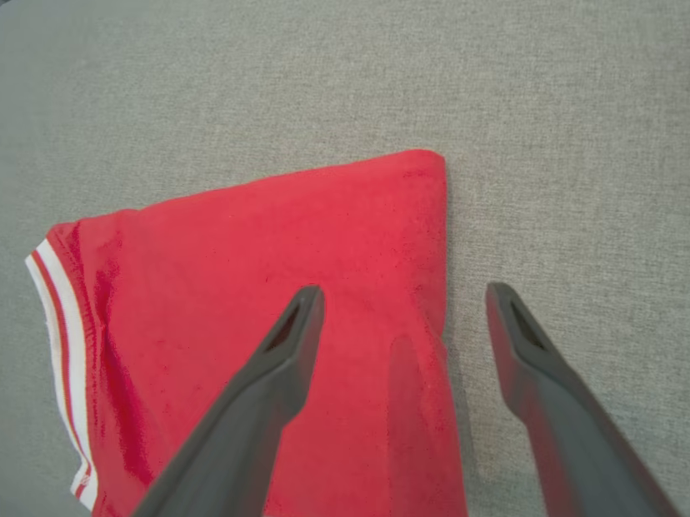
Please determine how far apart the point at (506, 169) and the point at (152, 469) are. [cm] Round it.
Around 25 cm.
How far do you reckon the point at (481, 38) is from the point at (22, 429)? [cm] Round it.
Roughly 39 cm in a straight line.
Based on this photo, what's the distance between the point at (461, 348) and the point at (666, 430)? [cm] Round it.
Roughly 9 cm in a straight line.
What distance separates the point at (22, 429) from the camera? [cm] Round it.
About 30 cm from the camera.
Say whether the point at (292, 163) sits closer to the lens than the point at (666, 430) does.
No
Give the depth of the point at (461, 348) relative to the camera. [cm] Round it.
18 cm.
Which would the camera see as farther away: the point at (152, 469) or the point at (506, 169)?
I'd go with the point at (152, 469).
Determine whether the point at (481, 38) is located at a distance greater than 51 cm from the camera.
No
